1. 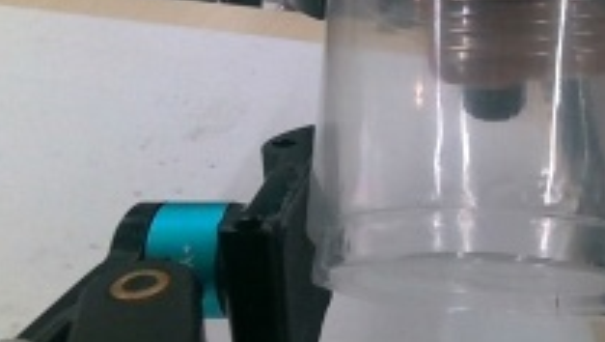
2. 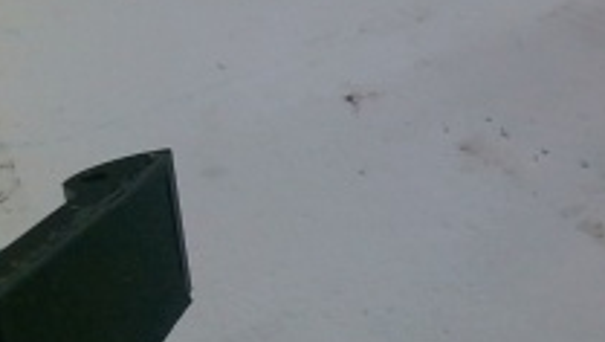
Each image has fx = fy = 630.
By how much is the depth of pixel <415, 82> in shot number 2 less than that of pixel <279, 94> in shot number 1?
208 millimeters.

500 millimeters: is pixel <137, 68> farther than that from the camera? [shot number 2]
No.

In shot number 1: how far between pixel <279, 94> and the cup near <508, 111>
Approximately 383 millimeters.

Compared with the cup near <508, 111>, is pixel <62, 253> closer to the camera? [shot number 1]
No.

